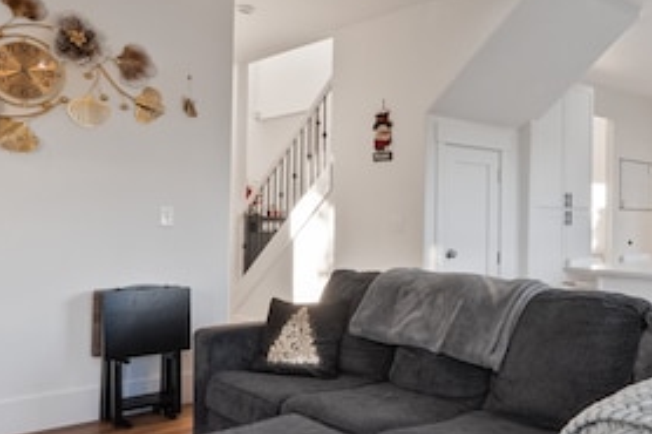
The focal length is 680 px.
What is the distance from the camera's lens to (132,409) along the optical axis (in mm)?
4317

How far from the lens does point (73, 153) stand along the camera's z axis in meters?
4.29

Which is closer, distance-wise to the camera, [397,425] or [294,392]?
[397,425]

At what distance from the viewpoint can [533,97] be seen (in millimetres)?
5330

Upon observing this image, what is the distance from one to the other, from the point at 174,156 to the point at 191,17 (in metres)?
0.90

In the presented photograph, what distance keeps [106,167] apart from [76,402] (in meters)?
1.36

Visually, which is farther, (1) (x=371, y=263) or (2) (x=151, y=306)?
(1) (x=371, y=263)

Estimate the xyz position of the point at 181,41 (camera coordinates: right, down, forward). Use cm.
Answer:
(-86, -110, 465)

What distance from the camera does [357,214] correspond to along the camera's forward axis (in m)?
5.69

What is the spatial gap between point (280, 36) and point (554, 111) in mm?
2508

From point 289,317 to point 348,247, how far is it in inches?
102

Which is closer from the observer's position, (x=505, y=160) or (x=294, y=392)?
(x=294, y=392)

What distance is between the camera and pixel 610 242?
739 centimetres

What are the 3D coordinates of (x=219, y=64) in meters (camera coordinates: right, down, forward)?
(-0.65, -0.99, 4.77)

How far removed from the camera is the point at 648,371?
193 centimetres

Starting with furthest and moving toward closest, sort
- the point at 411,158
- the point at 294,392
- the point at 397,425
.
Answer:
1. the point at 411,158
2. the point at 294,392
3. the point at 397,425

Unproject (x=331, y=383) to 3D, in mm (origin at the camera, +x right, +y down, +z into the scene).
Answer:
(39, 706, 2918)

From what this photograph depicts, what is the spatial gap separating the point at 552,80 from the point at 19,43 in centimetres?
354

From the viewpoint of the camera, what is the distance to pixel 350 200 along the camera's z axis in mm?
5764

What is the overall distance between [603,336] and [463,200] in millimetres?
3269

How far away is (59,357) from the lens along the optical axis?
423 centimetres

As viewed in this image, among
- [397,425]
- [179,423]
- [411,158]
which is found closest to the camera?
[397,425]

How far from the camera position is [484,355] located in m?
2.47
